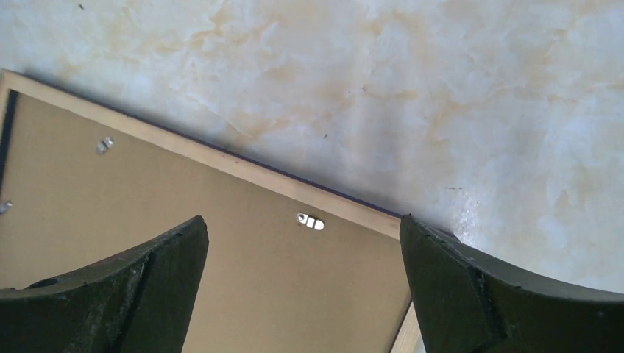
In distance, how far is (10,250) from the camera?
1.107 ft

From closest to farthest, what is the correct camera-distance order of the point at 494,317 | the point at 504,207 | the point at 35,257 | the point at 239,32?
the point at 494,317 → the point at 504,207 → the point at 239,32 → the point at 35,257

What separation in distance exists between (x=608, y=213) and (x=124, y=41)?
0.41m

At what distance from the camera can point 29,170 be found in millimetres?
319

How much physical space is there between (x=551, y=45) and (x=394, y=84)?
106 mm

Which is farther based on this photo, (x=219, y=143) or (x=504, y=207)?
(x=219, y=143)

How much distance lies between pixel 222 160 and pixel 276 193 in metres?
0.05

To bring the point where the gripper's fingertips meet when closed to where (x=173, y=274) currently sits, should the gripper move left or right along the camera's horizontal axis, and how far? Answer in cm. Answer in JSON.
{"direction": "left", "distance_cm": 4.3}

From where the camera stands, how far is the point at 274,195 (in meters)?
0.26

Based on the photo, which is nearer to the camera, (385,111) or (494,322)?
(494,322)

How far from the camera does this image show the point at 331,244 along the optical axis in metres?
0.26

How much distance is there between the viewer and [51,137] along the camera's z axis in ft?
1.01

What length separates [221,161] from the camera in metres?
0.26

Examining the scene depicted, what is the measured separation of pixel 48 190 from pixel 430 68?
373 mm

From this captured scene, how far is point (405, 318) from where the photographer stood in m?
0.25

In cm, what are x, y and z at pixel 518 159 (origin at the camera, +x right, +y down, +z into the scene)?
(14.7, -1.4, 22.5)

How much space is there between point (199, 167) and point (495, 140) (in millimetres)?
236

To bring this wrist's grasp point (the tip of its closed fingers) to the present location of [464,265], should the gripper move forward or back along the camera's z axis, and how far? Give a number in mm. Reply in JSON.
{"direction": "back", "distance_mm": 61}

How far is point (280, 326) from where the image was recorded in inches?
10.65

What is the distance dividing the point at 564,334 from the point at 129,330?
0.10m

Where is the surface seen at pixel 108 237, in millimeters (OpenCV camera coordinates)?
(-196, 56, 303)

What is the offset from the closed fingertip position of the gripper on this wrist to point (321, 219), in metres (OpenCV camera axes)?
(0.011, 0.013, 0.110)

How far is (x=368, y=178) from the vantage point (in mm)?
250

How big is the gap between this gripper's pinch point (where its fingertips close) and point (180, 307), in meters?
0.06

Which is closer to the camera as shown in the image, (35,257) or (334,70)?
(334,70)

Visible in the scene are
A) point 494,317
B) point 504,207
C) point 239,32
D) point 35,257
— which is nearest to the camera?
point 494,317

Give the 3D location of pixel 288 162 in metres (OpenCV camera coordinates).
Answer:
(-0.019, -0.014, 0.264)
